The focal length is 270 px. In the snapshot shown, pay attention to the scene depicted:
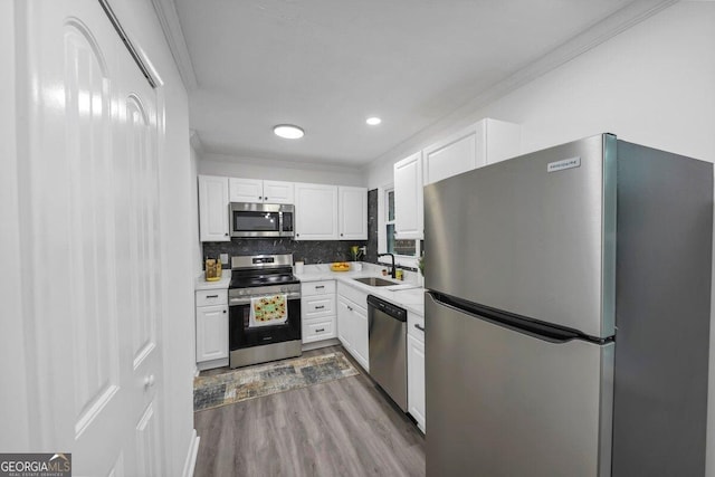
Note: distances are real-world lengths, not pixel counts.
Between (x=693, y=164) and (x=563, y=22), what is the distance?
0.93m

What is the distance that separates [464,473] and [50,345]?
4.80 ft

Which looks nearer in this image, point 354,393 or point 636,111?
point 636,111

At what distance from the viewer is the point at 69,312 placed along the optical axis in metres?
0.58

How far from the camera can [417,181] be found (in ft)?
7.39

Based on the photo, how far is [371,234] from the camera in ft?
13.0

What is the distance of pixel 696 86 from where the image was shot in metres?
1.11

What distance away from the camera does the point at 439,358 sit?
1.29m

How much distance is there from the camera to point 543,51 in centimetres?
157

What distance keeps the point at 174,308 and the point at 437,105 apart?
2.32 m

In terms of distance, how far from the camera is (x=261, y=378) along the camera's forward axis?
2664 mm

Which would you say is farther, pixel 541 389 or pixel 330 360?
pixel 330 360

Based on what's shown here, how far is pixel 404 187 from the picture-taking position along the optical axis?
242 cm

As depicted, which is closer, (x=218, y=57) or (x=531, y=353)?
(x=531, y=353)

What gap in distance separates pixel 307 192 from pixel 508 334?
3.12 metres

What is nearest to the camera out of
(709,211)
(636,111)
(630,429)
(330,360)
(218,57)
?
(630,429)

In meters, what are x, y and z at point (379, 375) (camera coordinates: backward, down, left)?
(-2.32, 1.19, -0.19)

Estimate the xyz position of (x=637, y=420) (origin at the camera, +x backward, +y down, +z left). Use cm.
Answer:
(-81, 55, -84)

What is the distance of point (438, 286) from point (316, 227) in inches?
104

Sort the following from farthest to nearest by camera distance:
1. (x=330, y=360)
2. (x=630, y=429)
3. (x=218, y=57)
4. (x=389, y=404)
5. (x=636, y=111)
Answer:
(x=330, y=360) > (x=389, y=404) > (x=218, y=57) > (x=636, y=111) > (x=630, y=429)

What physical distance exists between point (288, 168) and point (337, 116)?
162 cm

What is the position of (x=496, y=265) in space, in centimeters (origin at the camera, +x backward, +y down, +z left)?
(-99, 10, -52)

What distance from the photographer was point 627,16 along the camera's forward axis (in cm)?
127
